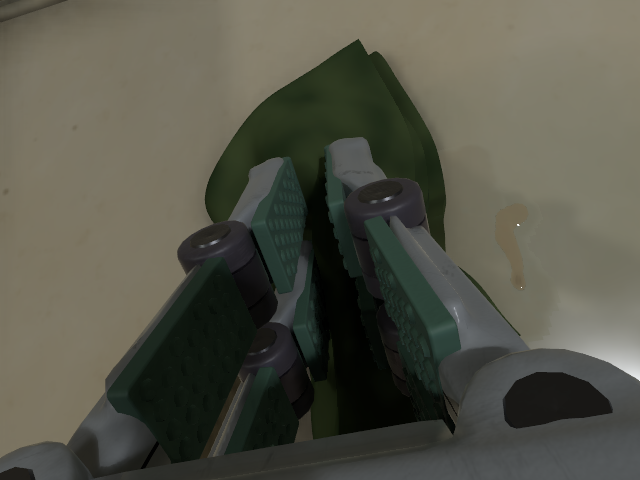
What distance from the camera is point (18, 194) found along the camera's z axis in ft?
0.702

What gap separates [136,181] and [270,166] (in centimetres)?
10.4

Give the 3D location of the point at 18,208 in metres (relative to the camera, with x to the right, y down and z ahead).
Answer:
(-0.148, -0.015, 0.211)

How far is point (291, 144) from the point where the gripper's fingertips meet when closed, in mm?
39

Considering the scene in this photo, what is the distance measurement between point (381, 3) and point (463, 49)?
4.6 cm

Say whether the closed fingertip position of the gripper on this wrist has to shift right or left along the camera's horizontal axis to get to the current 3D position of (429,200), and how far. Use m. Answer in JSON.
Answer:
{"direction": "right", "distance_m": 0.038}

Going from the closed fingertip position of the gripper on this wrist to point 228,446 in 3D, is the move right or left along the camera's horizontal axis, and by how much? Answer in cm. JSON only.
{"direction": "left", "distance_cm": 2.0}

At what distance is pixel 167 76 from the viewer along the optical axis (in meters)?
0.214

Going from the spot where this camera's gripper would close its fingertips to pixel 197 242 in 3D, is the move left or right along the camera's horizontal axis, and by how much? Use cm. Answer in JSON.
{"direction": "left", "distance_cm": 2.8}

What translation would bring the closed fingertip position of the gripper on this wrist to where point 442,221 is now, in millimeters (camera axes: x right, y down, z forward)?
(40, -8, 22)

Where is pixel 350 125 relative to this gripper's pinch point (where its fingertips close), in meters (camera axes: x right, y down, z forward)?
(0.008, -0.043, 0.025)

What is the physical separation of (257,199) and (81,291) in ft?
0.422

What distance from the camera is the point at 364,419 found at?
10.9 cm

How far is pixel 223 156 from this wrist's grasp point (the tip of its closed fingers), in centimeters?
7.3

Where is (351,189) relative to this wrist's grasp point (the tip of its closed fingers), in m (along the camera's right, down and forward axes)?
(0.005, -0.013, -0.030)

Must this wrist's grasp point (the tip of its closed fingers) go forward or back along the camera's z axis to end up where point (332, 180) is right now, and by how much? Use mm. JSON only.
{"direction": "back", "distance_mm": 26}

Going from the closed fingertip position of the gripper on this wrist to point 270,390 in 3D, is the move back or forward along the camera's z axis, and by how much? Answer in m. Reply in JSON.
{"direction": "back", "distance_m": 0.036}

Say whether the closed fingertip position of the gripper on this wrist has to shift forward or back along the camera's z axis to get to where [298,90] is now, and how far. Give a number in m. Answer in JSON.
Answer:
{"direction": "forward", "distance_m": 0.044}

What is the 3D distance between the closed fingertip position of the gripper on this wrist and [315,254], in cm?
0.5

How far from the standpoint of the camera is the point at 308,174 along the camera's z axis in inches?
5.39
